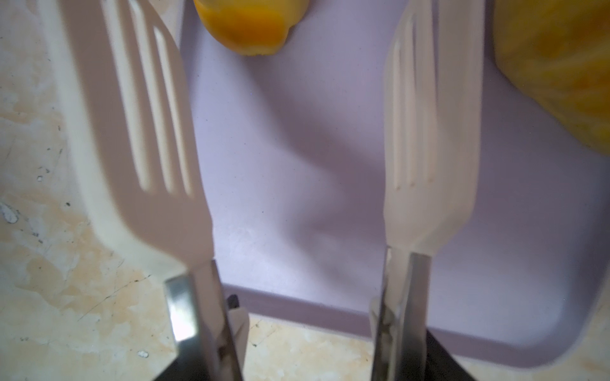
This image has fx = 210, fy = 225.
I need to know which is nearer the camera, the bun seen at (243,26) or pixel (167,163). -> pixel (167,163)
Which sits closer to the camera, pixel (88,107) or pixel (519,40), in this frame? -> pixel (88,107)
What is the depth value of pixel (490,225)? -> around 0.133 m
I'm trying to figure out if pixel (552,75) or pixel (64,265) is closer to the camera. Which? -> pixel (552,75)
